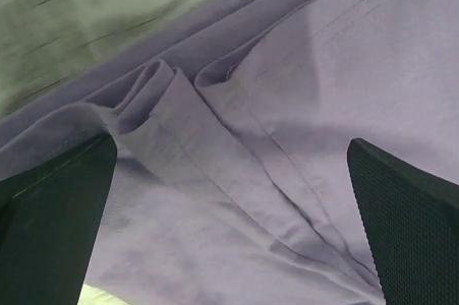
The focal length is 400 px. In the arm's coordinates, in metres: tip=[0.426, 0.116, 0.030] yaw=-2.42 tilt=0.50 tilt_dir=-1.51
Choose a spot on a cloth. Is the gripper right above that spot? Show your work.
Cloth: at (321, 116)
Going straight down, the gripper lands at: (219, 132)
Error right in the picture ≈ 0.046 m
Error up in the picture ≈ -0.001 m
Picture right, in the arm's axes = (cos(yaw), sin(yaw)) = (cos(-2.42), sin(-2.42)) = (-0.751, -0.661)
Picture up, in the arm's axes = (-sin(yaw), cos(yaw)) = (0.661, -0.751)
Move = error right * picture right + error up * picture up = 0.046 * (-0.751, -0.661) + (-0.001) * (0.661, -0.751) = (-0.035, -0.030) m
Target = tip + move = (0.426, 0.116) + (-0.035, -0.030) = (0.391, 0.086) m
Length of the move = sqrt((-0.035)^2 + (-0.030)^2) = 0.046 m
Lined up (within 0.02 m)? 0.046 >= 0.02, so no
